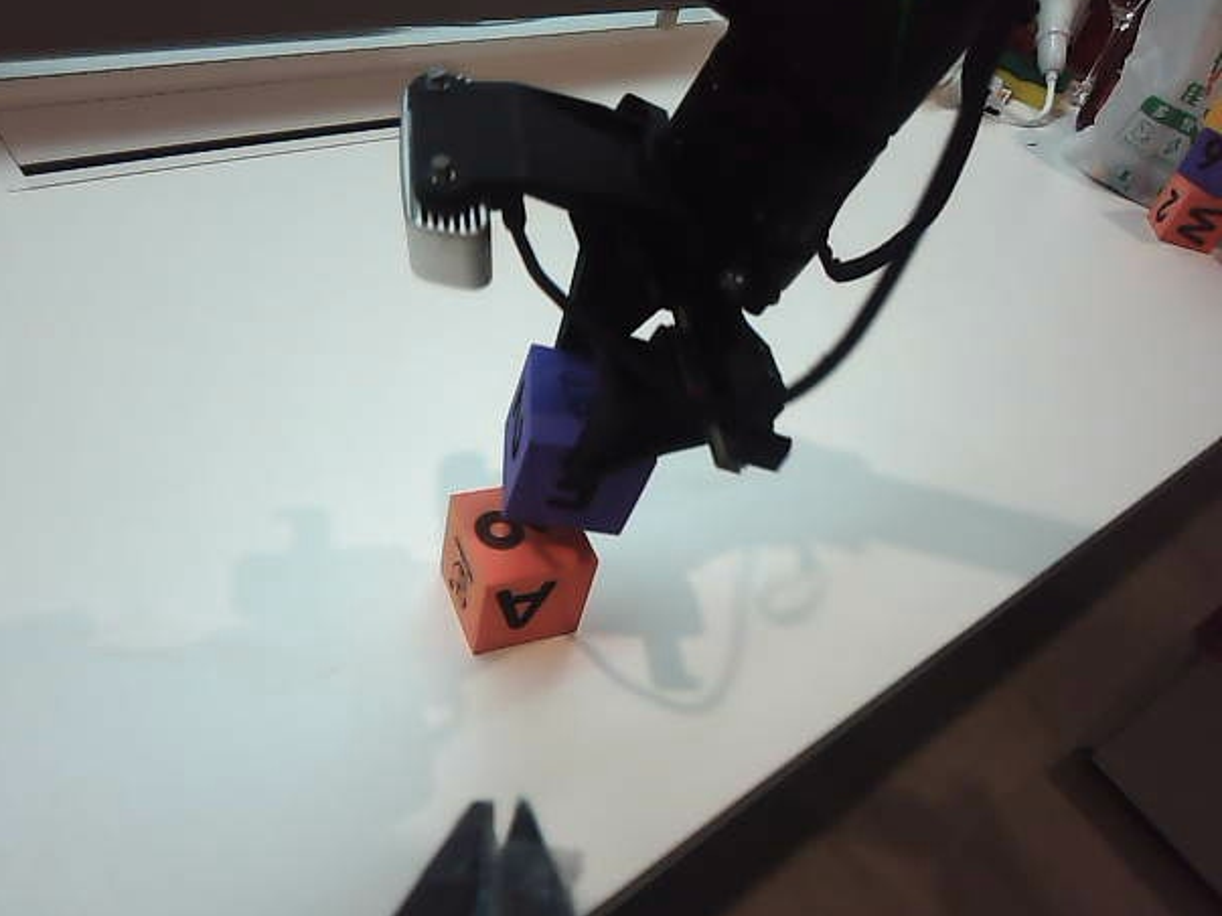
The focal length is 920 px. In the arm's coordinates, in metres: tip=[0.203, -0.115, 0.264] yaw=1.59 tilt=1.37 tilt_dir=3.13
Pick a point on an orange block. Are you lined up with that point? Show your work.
Orange block: at (517, 578)
Going straight down, the gripper lands: below the image
Offset right in the image ≈ 0.007 m
Offset up in the image ≈ 0.208 m
Image right, in the arm's axes = (cos(yaw), sin(yaw)) = (cos(1.59), sin(1.59)) = (-0.019, 1.000)
Image up, in the arm's axes = (-sin(yaw), cos(yaw)) = (-1.000, -0.019)
Move = offset right × image right + offset up × image up = 0.007 × (-0.019, 1.000) + 0.208 × (-1.000, -0.019) = (-0.208, 0.003) m
Goal = tip + move = (0.203, -0.115) + (-0.208, 0.003) = (-0.005, -0.112) m
Distance to move = √((-0.208)² + 0.003²) = 0.208 m
Lined up (within 0.02 m)? 0.208 ≥ 0.02, so no
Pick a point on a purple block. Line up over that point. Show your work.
Purple block: at (558, 382)
Going straight down, the gripper lands: below the image
Offset right in the image ≈ 0.013 m
Offset up in the image ≈ 0.246 m
Image right, in the arm's axes = (cos(yaw), sin(yaw)) = (cos(1.59), sin(1.59)) = (-0.019, 1.000)
Image up, in the arm's axes = (-sin(yaw), cos(yaw)) = (-1.000, -0.019)
Move = offset right × image right + offset up × image up = 0.013 × (-0.019, 1.000) + 0.246 × (-1.000, -0.019) = (-0.246, 0.008) m
Goal = tip + move = (0.203, -0.115) + (-0.246, 0.008) = (-0.043, -0.107) m
Distance to move = √((-0.246)² + 0.008²) = 0.246 m
Lined up before the move (within 0.02 m)? 0.246 ≥ 0.02, so no
